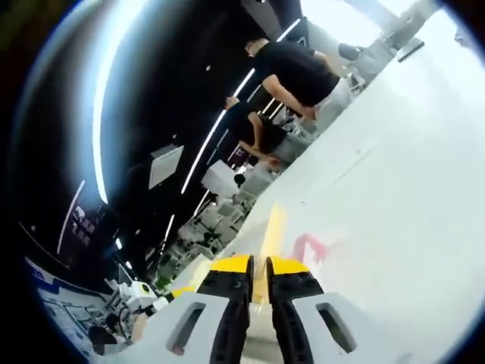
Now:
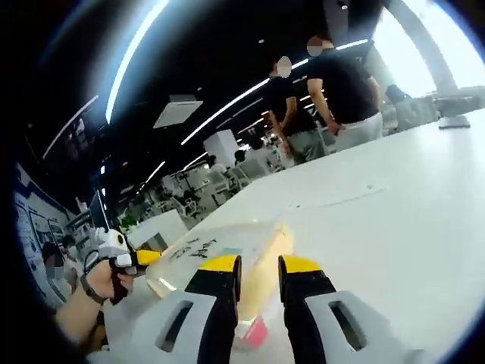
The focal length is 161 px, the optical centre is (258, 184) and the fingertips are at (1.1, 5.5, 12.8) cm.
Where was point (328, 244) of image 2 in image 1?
[339, 225]
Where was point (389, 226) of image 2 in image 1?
[391, 180]
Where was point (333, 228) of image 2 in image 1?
[338, 208]
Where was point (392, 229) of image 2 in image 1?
[395, 182]
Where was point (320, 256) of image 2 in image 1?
[335, 241]
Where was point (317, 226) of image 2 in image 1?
[324, 212]
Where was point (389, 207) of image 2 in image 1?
[383, 162]
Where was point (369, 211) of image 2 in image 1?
[366, 176]
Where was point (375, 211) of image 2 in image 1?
[372, 172]
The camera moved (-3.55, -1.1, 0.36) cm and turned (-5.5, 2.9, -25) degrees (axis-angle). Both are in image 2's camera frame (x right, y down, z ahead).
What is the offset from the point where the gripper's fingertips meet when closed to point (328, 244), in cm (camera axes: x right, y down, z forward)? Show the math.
Same point in image 1: (339, 225)
Lens distortion: too large to triangulate
Depth: about 24.3 cm
Right of the camera: about 11.9 cm
Down from the camera: about 10.3 cm
Offset = (right, down, depth) - fingertips = (11.9, 10.3, 24.3) - (1.1, 5.5, 12.8) = (10.8, 4.8, 11.5) cm
Between the fingers? no
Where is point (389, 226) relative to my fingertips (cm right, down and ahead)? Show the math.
Same point in image 1: (391, 180)
Lens distortion: too large to triangulate
Depth: about 19.2 cm
Right of the camera: about 21.4 cm
Down from the camera: about 6.9 cm
Offset = (right, down, depth) - fingertips = (21.4, 6.9, 19.2) - (1.1, 5.5, 12.8) = (20.3, 1.4, 6.4) cm
Between the fingers? no
